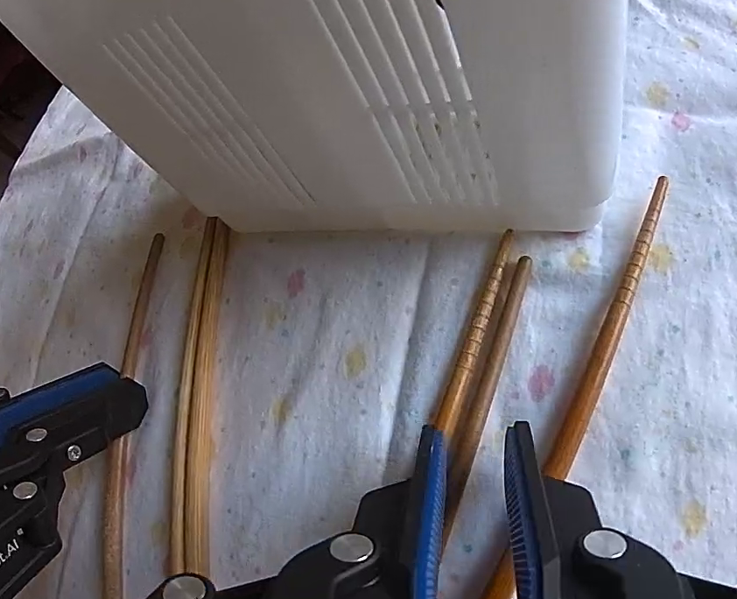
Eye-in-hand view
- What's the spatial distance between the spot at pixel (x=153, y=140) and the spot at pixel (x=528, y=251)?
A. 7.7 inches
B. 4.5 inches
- B. 4.5 inches
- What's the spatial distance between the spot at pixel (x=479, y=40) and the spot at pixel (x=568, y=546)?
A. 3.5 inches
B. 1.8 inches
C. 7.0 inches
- A. 3.5 inches
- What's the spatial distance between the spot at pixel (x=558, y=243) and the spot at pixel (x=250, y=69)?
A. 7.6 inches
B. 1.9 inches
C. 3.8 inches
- C. 3.8 inches
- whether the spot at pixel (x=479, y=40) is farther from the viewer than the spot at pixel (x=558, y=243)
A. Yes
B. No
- B. No
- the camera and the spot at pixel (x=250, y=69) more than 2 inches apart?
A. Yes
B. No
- A. Yes
